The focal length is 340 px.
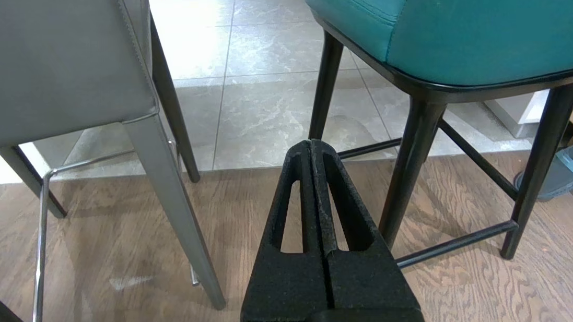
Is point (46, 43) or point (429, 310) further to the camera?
point (429, 310)

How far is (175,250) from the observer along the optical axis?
861 mm

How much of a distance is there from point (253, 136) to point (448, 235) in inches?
26.69

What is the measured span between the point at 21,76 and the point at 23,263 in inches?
29.64

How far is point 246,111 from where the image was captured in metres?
1.29

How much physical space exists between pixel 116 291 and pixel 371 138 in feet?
2.88

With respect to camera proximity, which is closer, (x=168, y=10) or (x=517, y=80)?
(x=517, y=80)

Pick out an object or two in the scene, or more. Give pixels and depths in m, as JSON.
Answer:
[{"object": "teal stool", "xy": [459, 26], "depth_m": 0.332}, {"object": "grey stool", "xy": [51, 63], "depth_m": 0.316}]

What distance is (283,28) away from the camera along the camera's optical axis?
183.7cm

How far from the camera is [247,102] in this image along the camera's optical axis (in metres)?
1.33

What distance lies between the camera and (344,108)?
1.29 m

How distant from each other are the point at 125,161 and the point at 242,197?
427 mm

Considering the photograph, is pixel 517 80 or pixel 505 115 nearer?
pixel 517 80

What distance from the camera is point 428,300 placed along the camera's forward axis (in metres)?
0.75

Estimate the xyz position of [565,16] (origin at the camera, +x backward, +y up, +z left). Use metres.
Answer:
(-0.324, 0.139, -0.270)

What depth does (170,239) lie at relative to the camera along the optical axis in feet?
2.89

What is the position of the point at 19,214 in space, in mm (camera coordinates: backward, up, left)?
(-952, -155, 768)

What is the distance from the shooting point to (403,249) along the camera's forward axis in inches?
33.34
